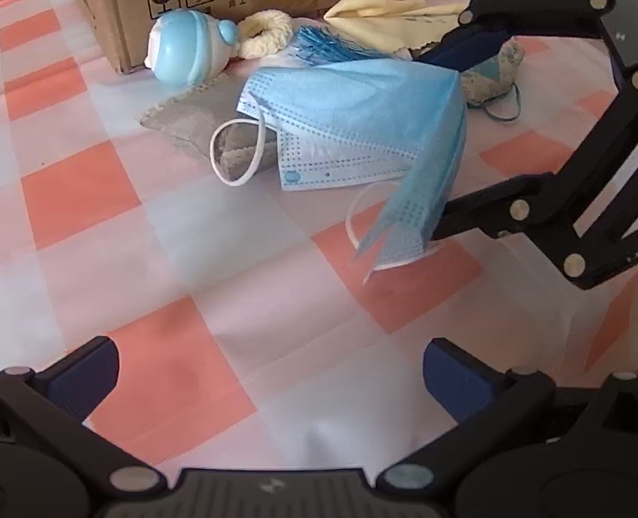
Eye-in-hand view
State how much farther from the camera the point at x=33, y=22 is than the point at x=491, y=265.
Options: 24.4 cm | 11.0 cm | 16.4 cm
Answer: 11.0 cm
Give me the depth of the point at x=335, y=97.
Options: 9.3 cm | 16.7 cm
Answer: 16.7 cm
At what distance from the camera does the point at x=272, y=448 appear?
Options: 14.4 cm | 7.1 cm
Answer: 14.4 cm
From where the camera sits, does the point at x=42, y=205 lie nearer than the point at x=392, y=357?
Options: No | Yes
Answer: No
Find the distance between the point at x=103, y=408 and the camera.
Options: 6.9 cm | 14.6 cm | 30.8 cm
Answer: 14.6 cm
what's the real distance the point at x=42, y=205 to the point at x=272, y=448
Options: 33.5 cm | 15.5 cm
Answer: 15.5 cm
